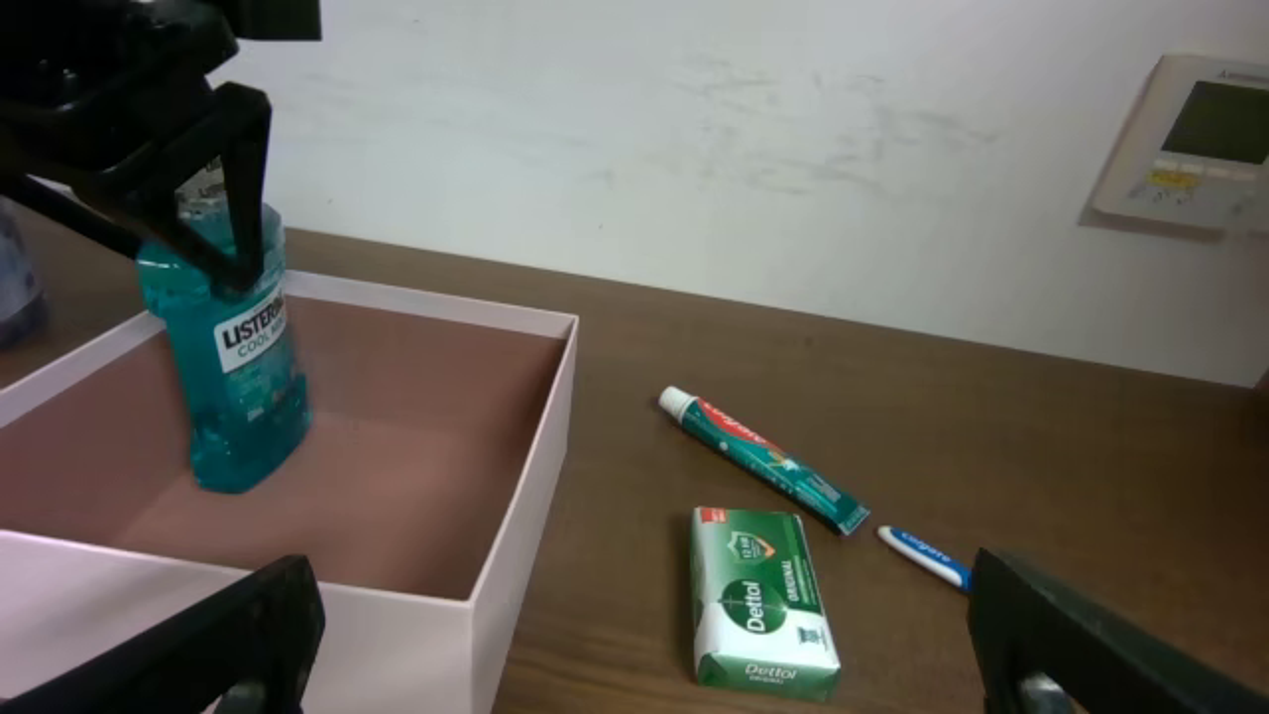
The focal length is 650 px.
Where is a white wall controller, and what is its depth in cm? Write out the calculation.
Pixel: (1186, 171)
Edge pixels: (1179, 225), (1200, 57)
Span in the image = sqrt((1200 - 1179)**2 + (225 - 57)**2) = 169 px
Real span ~ 13.0 cm
Depth = focal length * real span / span in the image = 650 * 13.0 / 169 = 50.0 cm
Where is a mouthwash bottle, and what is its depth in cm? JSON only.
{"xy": [244, 385], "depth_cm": 29.9}
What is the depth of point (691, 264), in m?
0.62
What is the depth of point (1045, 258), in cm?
57.4
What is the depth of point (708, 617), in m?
0.27
